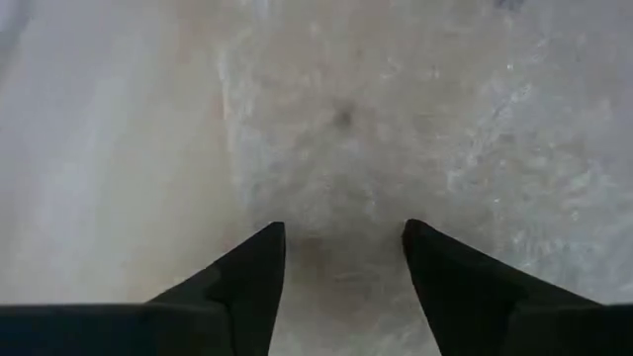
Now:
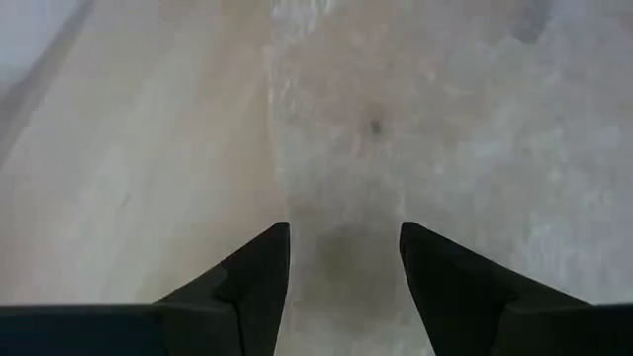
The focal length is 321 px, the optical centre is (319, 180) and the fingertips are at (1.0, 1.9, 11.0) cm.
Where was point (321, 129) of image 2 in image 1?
[283, 129]
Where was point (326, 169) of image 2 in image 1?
[290, 172]
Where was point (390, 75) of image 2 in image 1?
[355, 67]
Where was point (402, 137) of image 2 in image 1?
[371, 135]
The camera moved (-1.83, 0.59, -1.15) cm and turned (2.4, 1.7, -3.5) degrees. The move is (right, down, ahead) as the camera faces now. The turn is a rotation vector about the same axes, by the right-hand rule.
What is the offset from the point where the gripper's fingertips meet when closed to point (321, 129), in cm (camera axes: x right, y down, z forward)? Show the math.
In image 1: (283, 129)
Lens distortion: small
Corrected for the turn = (283, 129) rotated by (-2.4, -1.7, 3.5) degrees = (276, 140)
Parallax in x = 276 - 321 = -45 px
Pixels from centre = 276 - 319 = -43 px
Depth = (focal length * move right - pixels from centre * move ahead) / parallax = (321 * (-1.83) - (-43) * (-1.15)) / (-45) = (-587.43 - 49.45) / (-45) = -636.88 / (-45) = 14.2 cm
Right of the camera = (x - centre x) * depth / focal length = (321 - 319) * 14.2 / 321 = 0.1 cm
Down from the camera = (y - centre y) * depth / focal length = (129 - 180) * 14.2 / 321 = -2.3 cm
Offset = (right, down, depth) - fingertips = (0.1, -2.3, 14.2) - (1.0, 1.9, 11.0) = (-0.9, -4.2, 3.2) cm
Between the fingers? no
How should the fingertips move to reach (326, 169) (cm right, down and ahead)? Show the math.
In image 1: (290, 172)
Lens distortion: small
Corrected for the turn = (290, 172) rotated by (-2.4, -1.7, 3.5) degrees = (281, 183)
Parallax in x = 281 - 326 = -45 px
Pixels from centre = 281 - 319 = -38 px
Depth = (focal length * move right - pixels from centre * move ahead) / parallax = (321 * (-1.83) - (-38) * (-1.15)) / (-45) = (-587.43 - 43.7) / (-45) = -631.13 / (-45) = 14.0 cm
Right of the camera = (x - centre x) * depth / focal length = (326 - 319) * 14.0 / 321 = 0.3 cm
Down from the camera = (y - centre y) * depth / focal length = (169 - 180) * 14.0 / 321 = -0.5 cm
Offset = (right, down, depth) - fingertips = (0.3, -0.5, 14.0) - (1.0, 1.9, 11.0) = (-0.7, -2.4, 3.0) cm
Between the fingers? no
